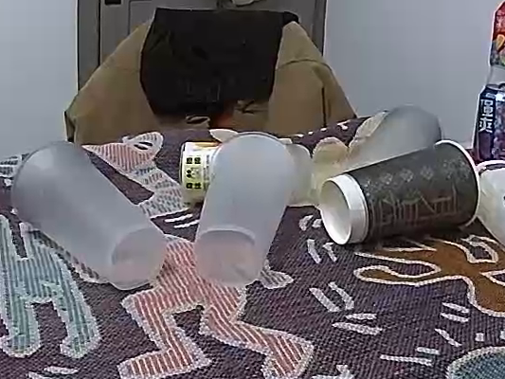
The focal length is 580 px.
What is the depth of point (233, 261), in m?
0.444
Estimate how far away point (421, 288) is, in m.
0.464
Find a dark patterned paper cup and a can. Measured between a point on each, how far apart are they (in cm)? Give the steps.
Dark patterned paper cup: pixel (426, 191), depth: about 53.0 cm
Can: pixel (500, 110), depth: about 80.9 cm
Offset in the image plane: about 20.9 cm
Depth offset = 80.9 - 53.0 = 27.9 cm
Distance = sqrt(offset in the image plane^2 + depth offset^2) = sqrt(20.9^2 + 27.9^2) = 34.9 cm
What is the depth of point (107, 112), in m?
1.156
